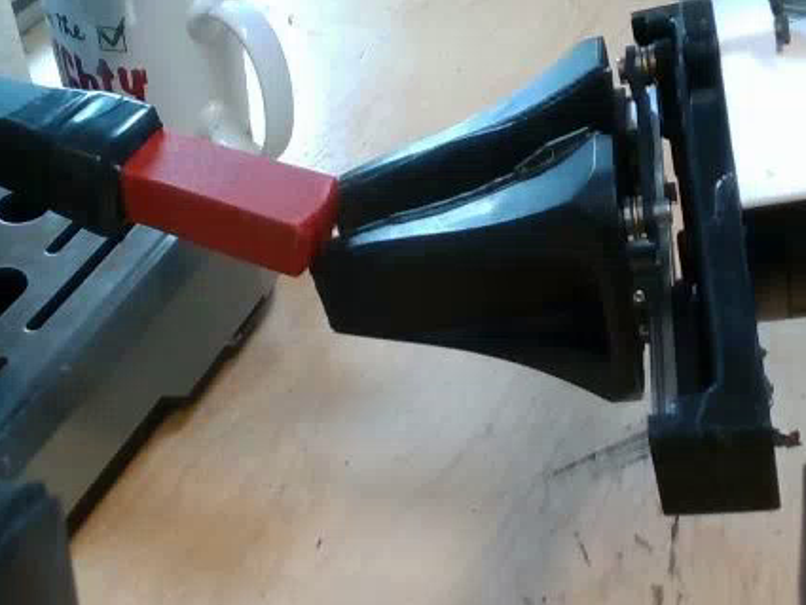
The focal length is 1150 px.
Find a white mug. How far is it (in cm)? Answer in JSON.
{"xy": [145, 6], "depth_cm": 45.2}
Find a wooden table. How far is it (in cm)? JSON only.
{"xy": [410, 480], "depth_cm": 39.0}
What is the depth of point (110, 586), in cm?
35.8
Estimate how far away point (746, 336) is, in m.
0.191
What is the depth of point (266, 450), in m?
0.399
